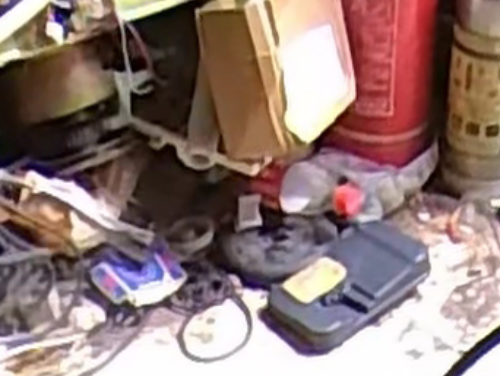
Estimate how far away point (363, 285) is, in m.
1.202
